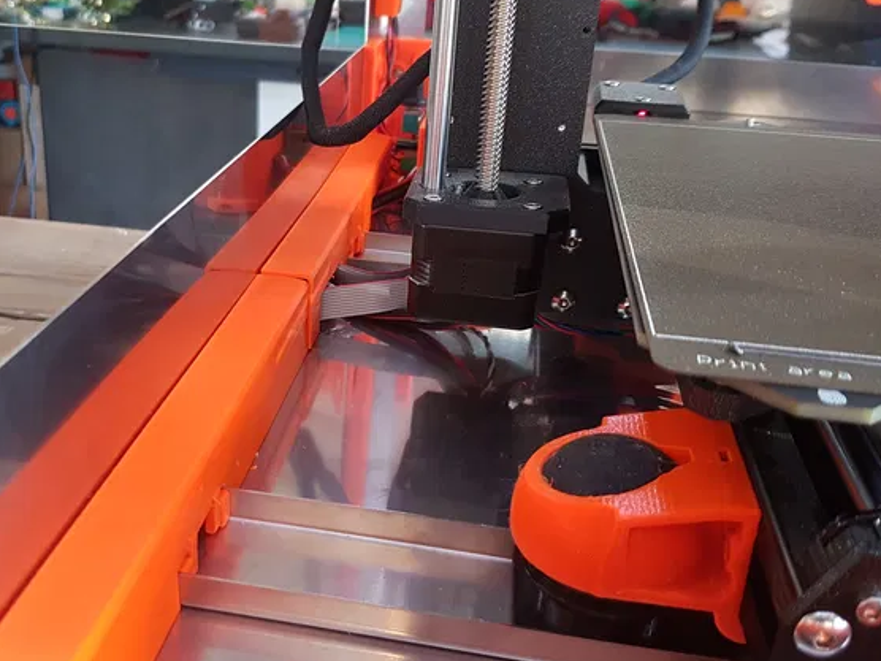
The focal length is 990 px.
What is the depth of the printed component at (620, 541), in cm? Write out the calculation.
Edges: (508, 525), (760, 525)
Physical span ≈ 6.2 cm
Span in pixels = 760 − 508 = 252 px
Distance from the camera = focal length × physical span ÷ span in pixels = 990 × 6.2 ÷ 252 = 24.4 cm
